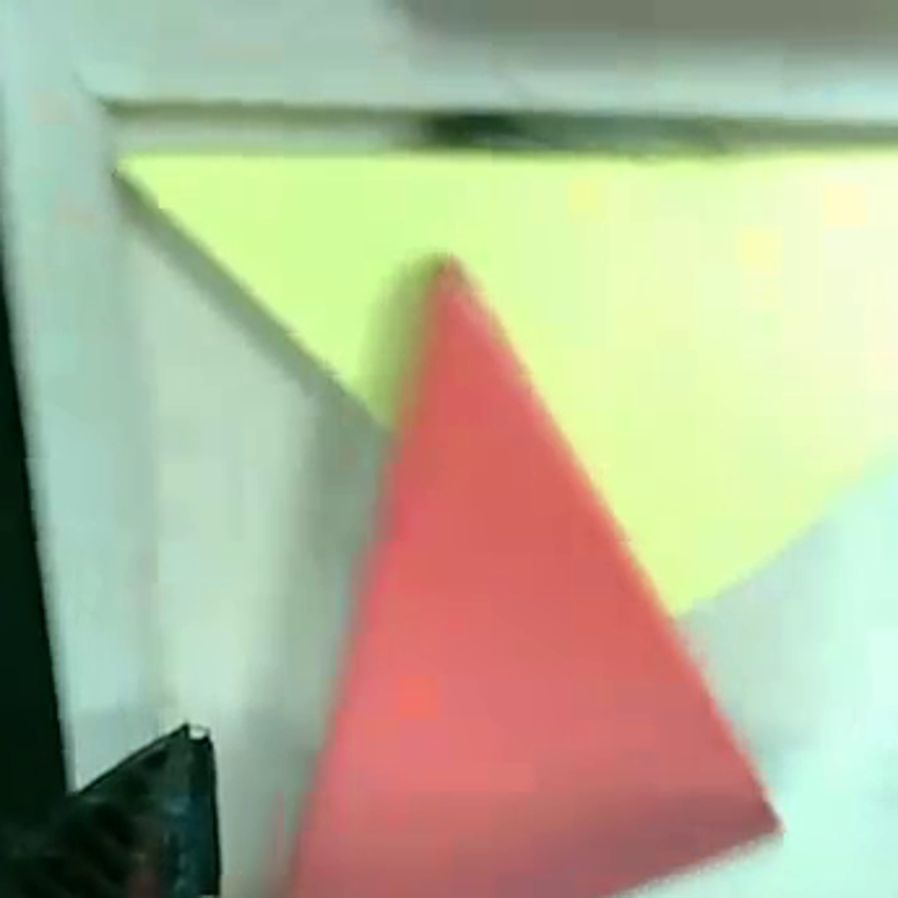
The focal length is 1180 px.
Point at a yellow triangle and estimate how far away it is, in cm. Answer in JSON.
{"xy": [732, 326], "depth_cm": 11.3}
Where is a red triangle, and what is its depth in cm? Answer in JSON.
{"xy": [529, 756], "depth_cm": 13.4}
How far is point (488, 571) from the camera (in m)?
0.124
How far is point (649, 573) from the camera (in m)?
0.126
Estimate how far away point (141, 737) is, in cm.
14.0
